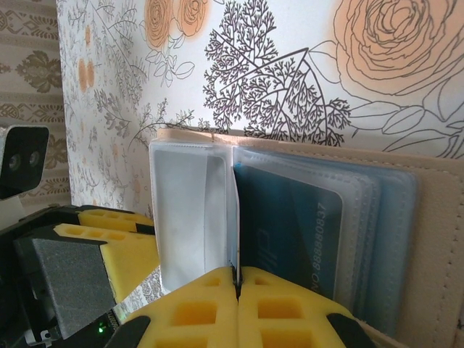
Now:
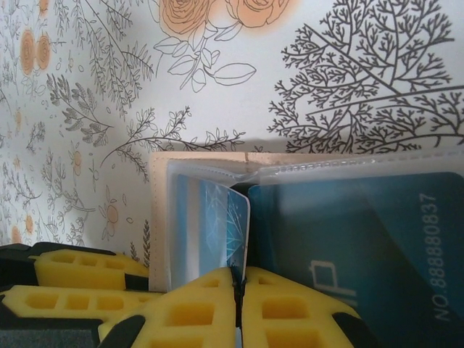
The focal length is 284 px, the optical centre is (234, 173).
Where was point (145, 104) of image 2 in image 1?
[145, 100]
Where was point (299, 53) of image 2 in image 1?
[212, 49]
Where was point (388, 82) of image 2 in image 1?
[252, 60]
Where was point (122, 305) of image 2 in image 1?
[129, 236]
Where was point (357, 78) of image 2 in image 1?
[239, 61]
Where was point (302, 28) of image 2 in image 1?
[212, 32]
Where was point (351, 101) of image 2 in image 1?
[238, 77]
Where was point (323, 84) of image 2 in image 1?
[225, 68]
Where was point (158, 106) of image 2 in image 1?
[151, 101]
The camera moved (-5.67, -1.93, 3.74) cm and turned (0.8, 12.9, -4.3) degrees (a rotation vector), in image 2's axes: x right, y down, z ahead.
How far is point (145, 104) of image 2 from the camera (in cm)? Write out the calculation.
In image 1: (145, 100)
Lens distortion: small
Without the rotation = (145, 100) rotated by (-0.8, -12.9, 4.3) degrees = (75, 87)
Parallax in x = 75 − 145 = -70 px
Pixels from centre = 75 − 234 = -159 px
Depth = (focal length × move right − pixels from centre × move ahead) ÷ parallax = (284 × (-5.67) − (-159) × 3.74) ÷ (-70) = (-1610.28 − (-594.66)) ÷ (-70) = -1015.62 ÷ (-70) = 14.5 cm
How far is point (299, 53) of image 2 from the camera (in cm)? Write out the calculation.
In image 1: (212, 49)
Lens distortion: small
Without the rotation = (212, 49) rotated by (-0.8, -12.9, 4.3) degrees = (156, 45)
Parallax in x = 156 − 299 = -143 px
Pixels from centre = 156 − 234 = -78 px
Depth = (focal length × move right − pixels from centre × move ahead) ÷ parallax = (284 × (-5.67) − (-78) × 3.74) ÷ (-143) = (-1610.28 − (-291.72)) ÷ (-143) = -1318.56 ÷ (-143) = 9.2 cm
